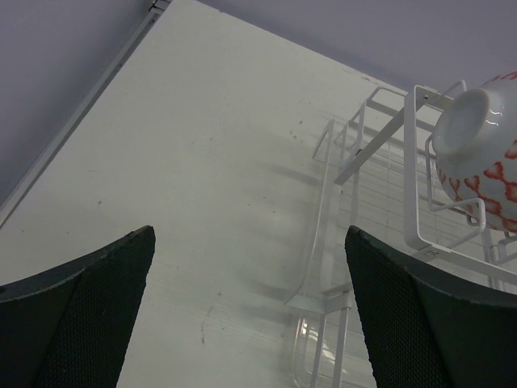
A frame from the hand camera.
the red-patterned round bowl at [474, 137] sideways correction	6 inches right
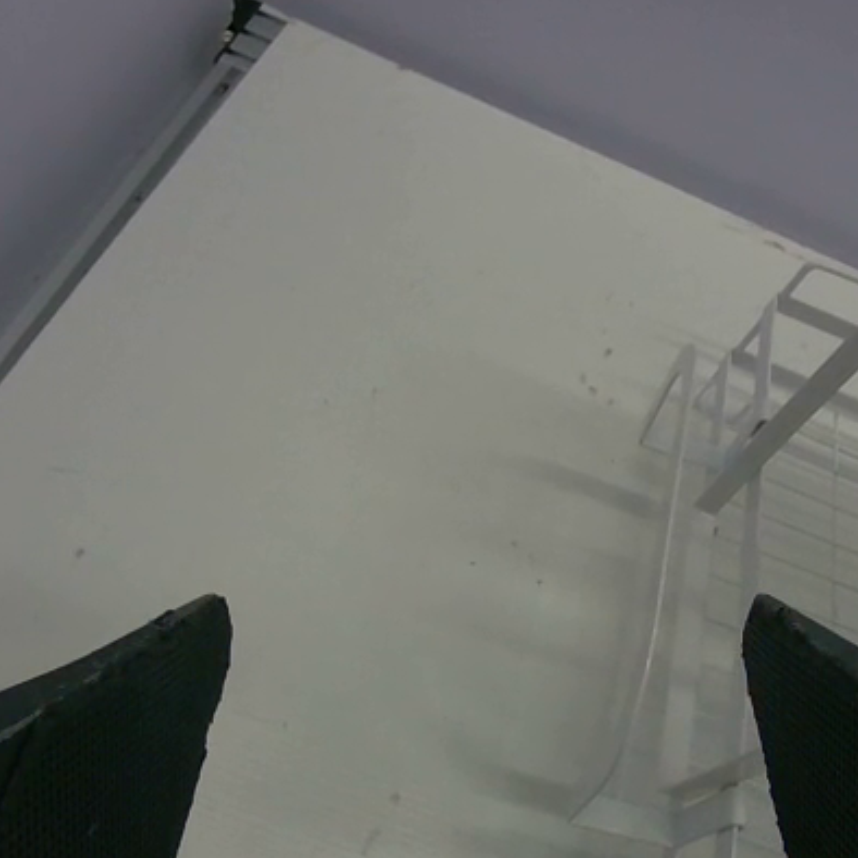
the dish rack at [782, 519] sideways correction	7 inches right
